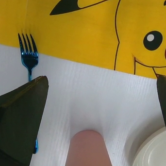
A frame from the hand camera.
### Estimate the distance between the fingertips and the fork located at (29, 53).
158 millimetres.

